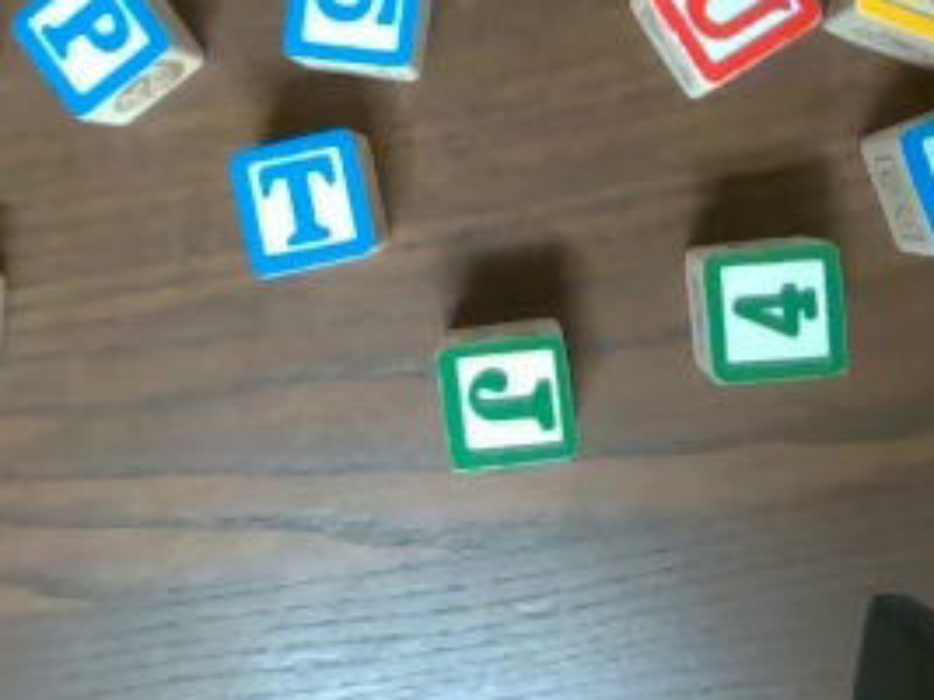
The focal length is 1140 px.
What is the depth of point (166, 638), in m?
0.314
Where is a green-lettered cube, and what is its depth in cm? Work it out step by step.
Pixel: (760, 285)
Endpoints: (690, 319), (843, 304)
Apparent size = sqrt((843 - 690)^2 + (319 - 304)^2) = 154 px
Actual size ≈ 3.4 cm
Distance from the camera = focal length * actual size / apparent size = 1140 * 3.4 / 154 = 25.2 cm
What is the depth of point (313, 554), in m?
0.306
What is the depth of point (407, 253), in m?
0.295
